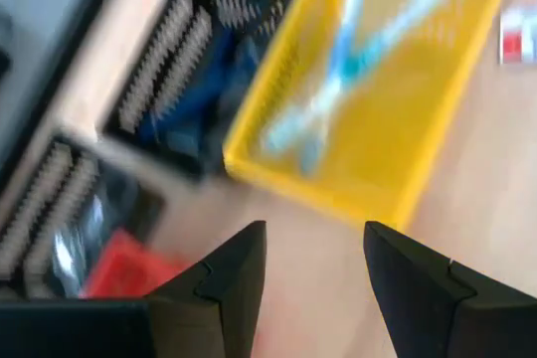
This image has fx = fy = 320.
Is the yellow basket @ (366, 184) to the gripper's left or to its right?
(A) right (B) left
A
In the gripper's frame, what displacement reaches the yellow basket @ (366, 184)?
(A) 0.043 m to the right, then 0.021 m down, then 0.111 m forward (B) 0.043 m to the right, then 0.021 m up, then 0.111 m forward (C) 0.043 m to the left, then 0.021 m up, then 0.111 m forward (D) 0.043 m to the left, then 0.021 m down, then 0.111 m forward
A
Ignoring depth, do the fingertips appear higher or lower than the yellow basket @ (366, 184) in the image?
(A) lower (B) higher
A
